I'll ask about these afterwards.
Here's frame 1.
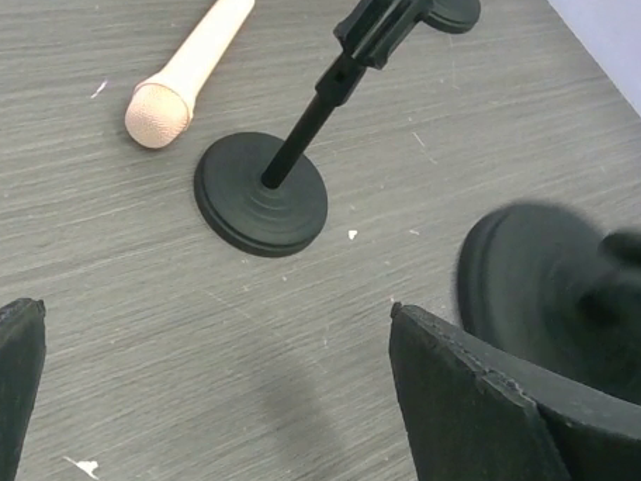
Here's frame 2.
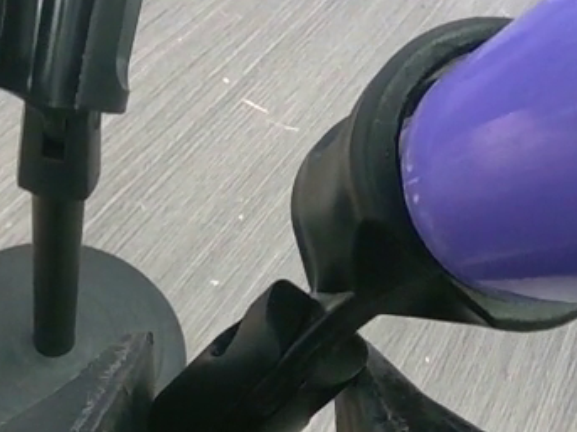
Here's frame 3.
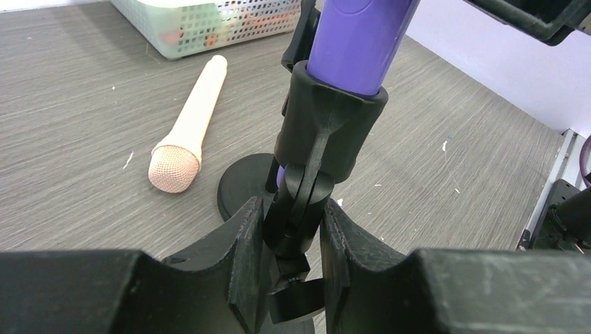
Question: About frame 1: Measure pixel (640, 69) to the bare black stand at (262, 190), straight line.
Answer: As the crow flies, pixel (640, 69) to the bare black stand at (262, 190) is 614 mm.

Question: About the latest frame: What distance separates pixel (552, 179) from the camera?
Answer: The distance from the camera to pixel (552, 179) comes out to 496 mm.

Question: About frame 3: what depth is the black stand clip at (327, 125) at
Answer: Measured from the camera, the black stand clip at (327, 125) is 121 mm away.

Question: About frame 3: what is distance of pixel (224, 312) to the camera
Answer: The estimated depth of pixel (224, 312) from the camera is 74 mm.

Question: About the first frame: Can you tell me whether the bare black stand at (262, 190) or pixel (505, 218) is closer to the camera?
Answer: Looking at the bare black stand at (262, 190) and pixel (505, 218), what sits nearer the lens is pixel (505, 218).

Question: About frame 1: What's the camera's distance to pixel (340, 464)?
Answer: From the lens, pixel (340, 464) is about 419 mm away.

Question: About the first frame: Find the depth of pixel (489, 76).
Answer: Pixel (489, 76) has a depth from the camera of 732 mm.

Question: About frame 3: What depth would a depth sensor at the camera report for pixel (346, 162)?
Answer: Judging by eye, pixel (346, 162) is 131 mm from the camera.

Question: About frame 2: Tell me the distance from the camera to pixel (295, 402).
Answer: Measured from the camera, pixel (295, 402) is 124 mm away.

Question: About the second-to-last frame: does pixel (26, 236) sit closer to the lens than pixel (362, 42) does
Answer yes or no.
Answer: Yes

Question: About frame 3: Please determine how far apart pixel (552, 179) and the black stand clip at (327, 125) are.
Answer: Pixel (552, 179) and the black stand clip at (327, 125) sit about 561 mm from each other.

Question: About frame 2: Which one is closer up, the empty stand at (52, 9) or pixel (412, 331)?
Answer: Of the two, the empty stand at (52, 9) and pixel (412, 331), the one nearest the camera is the empty stand at (52, 9).

